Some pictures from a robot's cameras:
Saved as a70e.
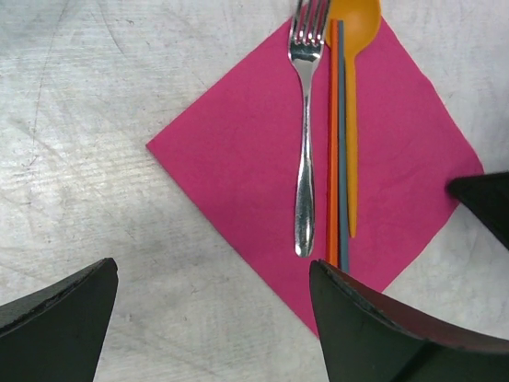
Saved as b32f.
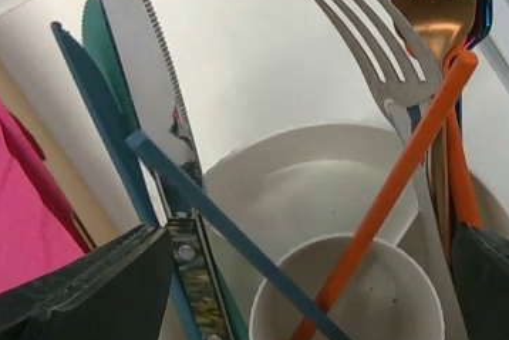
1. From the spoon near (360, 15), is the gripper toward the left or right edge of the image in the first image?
Left
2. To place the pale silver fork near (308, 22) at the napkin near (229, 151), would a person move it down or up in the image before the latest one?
Down
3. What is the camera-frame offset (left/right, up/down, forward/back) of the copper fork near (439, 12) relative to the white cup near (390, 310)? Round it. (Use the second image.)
Right: 0.00 meters; up: 0.12 meters; back: 0.09 meters
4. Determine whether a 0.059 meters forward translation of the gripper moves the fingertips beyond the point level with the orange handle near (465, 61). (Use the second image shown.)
Yes
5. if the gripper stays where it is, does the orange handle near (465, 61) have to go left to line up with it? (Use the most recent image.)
Yes
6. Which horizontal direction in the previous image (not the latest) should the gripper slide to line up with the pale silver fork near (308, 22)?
Right
